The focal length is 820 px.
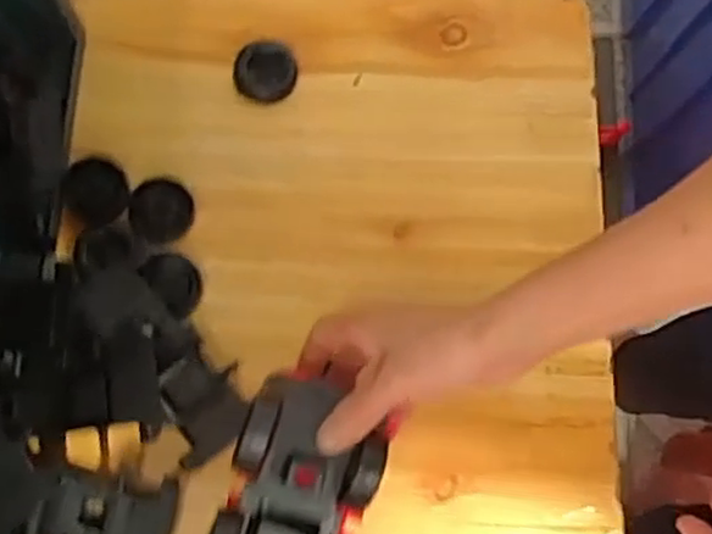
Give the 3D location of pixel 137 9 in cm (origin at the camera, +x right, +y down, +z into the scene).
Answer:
(-16.9, -19.9, 62.4)

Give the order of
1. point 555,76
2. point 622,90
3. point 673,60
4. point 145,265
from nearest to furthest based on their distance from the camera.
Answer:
point 145,265, point 555,76, point 673,60, point 622,90

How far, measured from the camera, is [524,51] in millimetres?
643

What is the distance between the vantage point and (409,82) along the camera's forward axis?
63.4 centimetres

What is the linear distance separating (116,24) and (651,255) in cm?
43.1

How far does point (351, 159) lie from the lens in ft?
2.02

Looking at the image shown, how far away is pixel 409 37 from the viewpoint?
64.1 cm

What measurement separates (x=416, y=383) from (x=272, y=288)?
181 mm

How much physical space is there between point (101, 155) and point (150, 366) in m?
0.16

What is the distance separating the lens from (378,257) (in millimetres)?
606

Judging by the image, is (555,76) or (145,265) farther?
(555,76)

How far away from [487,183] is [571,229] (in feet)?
0.23

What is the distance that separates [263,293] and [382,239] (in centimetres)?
9.6

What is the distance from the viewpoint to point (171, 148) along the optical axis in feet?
2.00

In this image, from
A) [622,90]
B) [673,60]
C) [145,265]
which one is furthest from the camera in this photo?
[622,90]

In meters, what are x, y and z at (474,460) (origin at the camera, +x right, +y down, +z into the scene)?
(0.083, 0.136, 0.582)

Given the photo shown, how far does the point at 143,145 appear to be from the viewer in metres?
0.61

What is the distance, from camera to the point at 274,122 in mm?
617

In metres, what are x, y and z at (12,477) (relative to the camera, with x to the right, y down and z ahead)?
(-0.221, 0.135, 0.517)

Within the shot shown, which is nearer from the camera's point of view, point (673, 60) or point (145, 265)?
point (145, 265)

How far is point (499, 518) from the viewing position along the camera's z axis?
0.57 meters

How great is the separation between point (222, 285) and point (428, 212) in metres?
0.16
